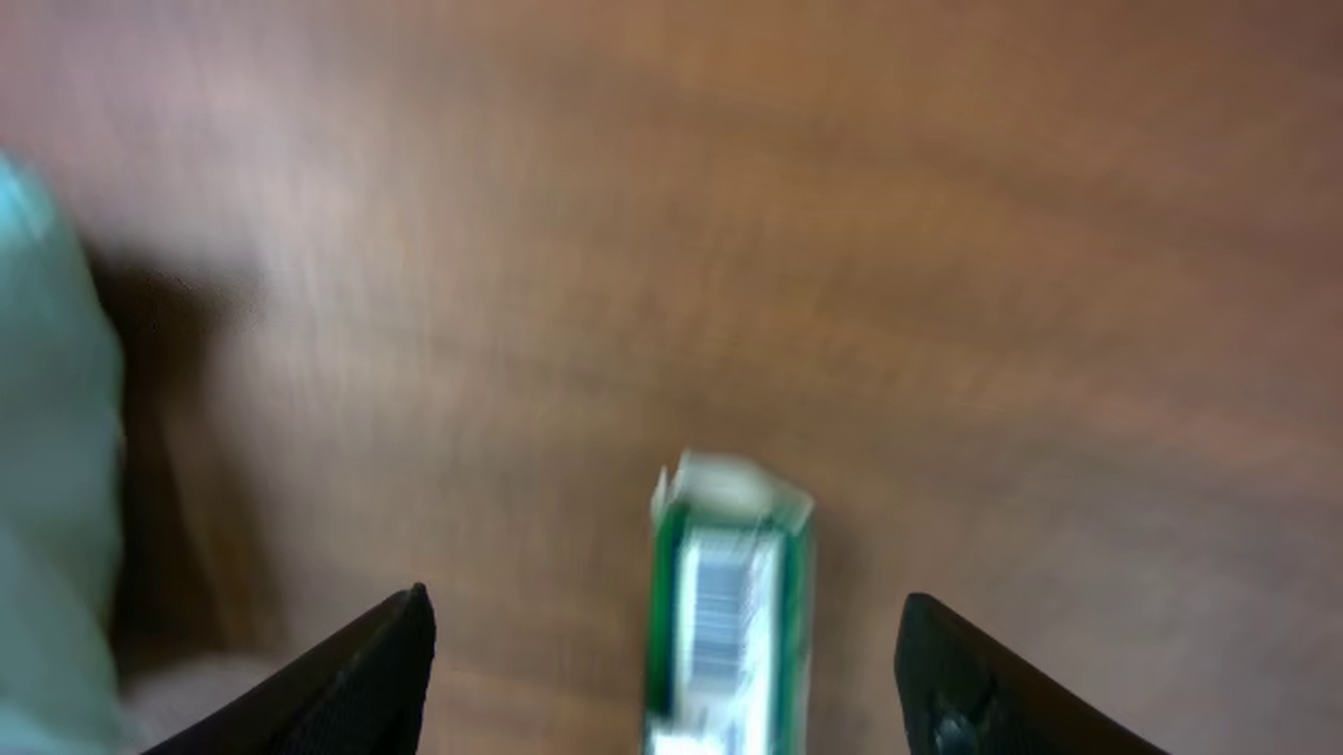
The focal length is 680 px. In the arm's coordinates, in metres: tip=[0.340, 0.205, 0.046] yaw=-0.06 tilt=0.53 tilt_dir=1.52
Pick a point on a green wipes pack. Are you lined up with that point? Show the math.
Green wipes pack: pixel (748, 667)
Going straight down, the gripper lands at: (665, 566)
Error right in the image ≈ 0.015 m
Error up in the image ≈ -0.018 m
Image right, in the arm's axes = (cos(yaw), sin(yaw)) = (cos(-0.06), sin(-0.06)) = (0.998, -0.060)
Image up, in the arm's axes = (-sin(yaw), cos(yaw)) = (0.060, 0.998)
Move = error right * image right + error up * image up = 0.015 * (0.998, -0.060) + (-0.018) * (0.060, 0.998) = (0.014, -0.019) m
Target = tip + move = (0.340, 0.205) + (0.014, -0.019) = (0.354, 0.186) m
Distance to move = sqrt(0.014^2 + (-0.019)^2) = 0.024 m
Lined up (within 0.02 m)? 0.024 >= 0.02, so no
